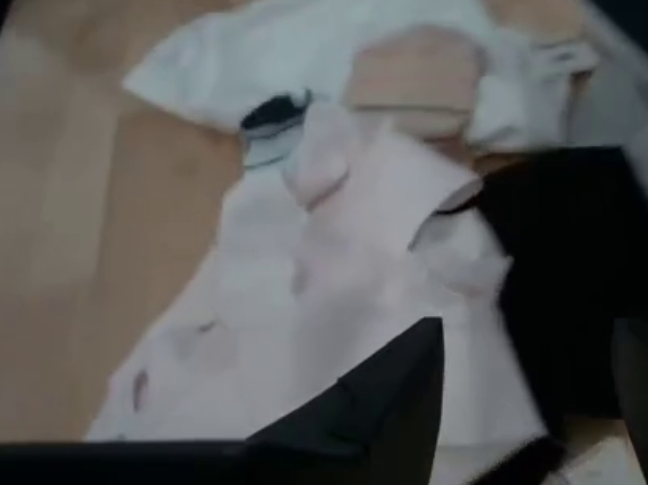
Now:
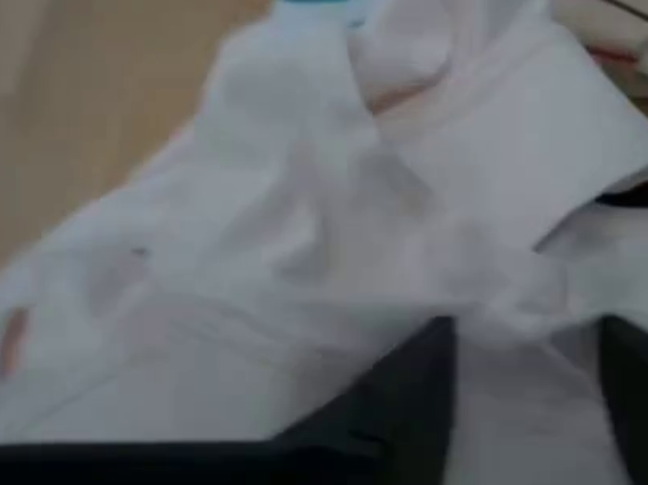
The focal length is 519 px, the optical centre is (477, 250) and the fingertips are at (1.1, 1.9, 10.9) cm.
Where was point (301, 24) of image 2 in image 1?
[260, 175]
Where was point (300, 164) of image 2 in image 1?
[282, 246]
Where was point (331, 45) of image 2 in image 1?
[278, 183]
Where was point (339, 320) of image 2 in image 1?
[313, 310]
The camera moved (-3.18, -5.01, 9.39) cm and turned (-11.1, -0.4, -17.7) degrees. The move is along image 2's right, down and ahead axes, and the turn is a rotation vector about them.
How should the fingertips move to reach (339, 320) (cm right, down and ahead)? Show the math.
In image 1: (313, 310)
Lens distortion: small
Without the rotation = (313, 310) rotated by (11.1, 0.4, 17.7) degrees = (321, 158)
Parallax in y = 158 − 320 = -162 px
Pixels from centre = 158 − 250 = -92 px
Depth = (focal length × move down − pixels from centre × move ahead) ÷ parallax = (519 × (-5.01) − (-92) × 9.39) ÷ (-162) = (-2600.19 − (-863.88)) ÷ (-162) = -1736.31 ÷ (-162) = 10.7 cm
Right of the camera = (x − centre x) × depth ÷ focal length = (339 − 477) × 10.7 ÷ 519 = -2.8 cm
Down from the camera = (y − centre y) × depth ÷ focal length = (320 − 250) × 10.7 ÷ 519 = 1.4 cm
From the fingertips = (right, down, depth) − fingertips = (-2.8, 1.4, 10.7) − (1.1, 1.9, 10.9) = (-3.9, -0.5, -0.2) cm
Between the fingers? maybe
